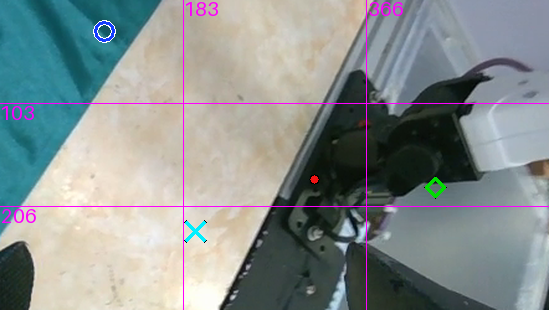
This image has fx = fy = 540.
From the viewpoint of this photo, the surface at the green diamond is 69.9 cm away.
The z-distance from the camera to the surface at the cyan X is 42.3 cm.
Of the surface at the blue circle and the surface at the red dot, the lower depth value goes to the surface at the blue circle.
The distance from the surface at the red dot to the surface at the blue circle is 24.1 cm.
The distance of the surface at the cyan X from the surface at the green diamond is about 37.8 cm.
